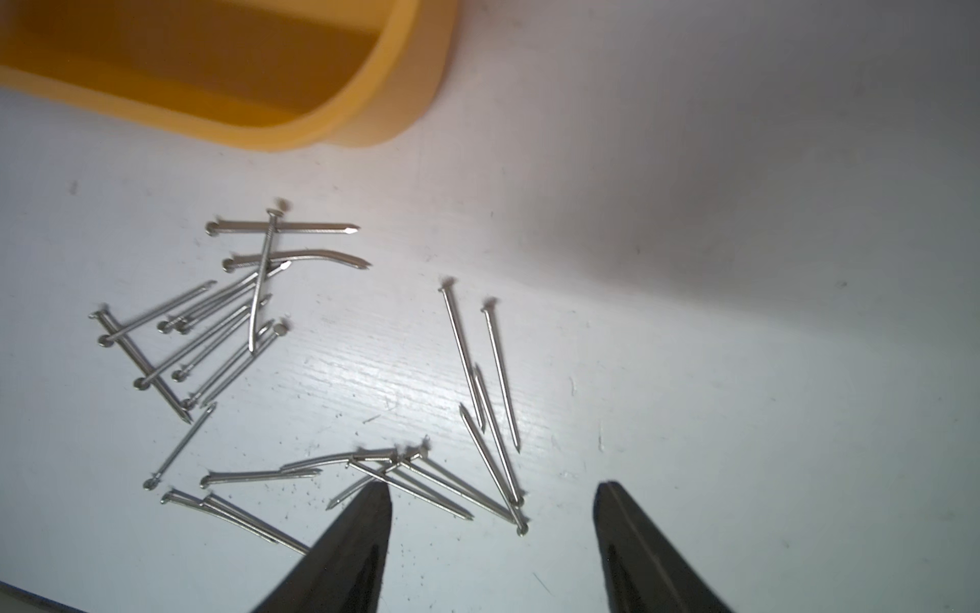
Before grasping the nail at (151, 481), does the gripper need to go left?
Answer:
Yes.
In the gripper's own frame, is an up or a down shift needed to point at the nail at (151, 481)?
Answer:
down
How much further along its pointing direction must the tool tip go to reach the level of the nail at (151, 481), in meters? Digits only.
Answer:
0.078
